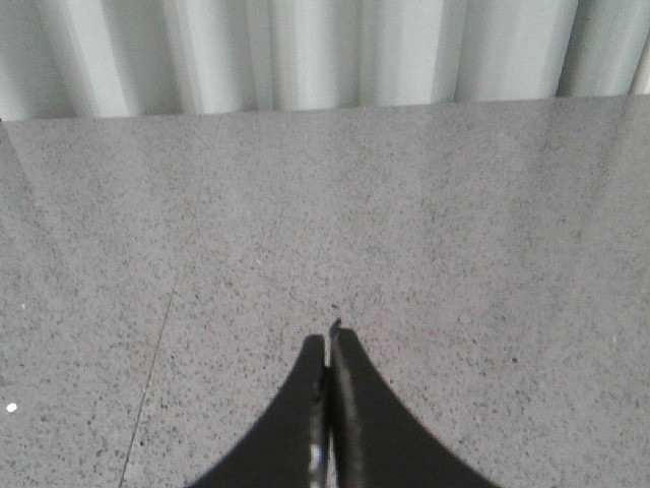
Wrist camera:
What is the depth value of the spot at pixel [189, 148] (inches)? 22.7
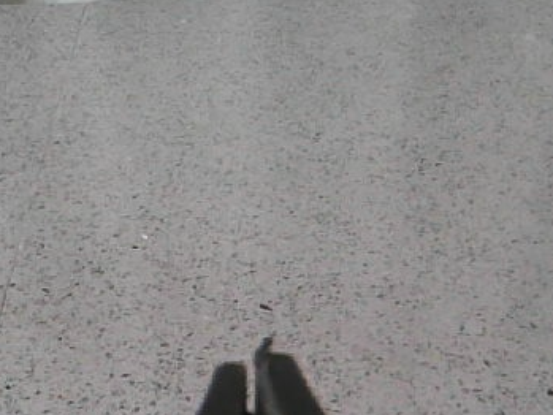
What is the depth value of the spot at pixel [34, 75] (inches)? 21.2
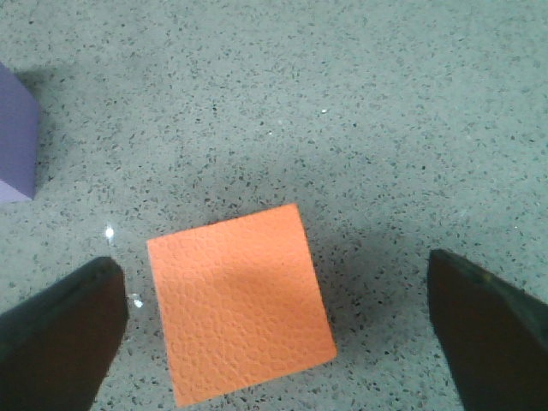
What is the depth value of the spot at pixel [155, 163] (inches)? 9.2
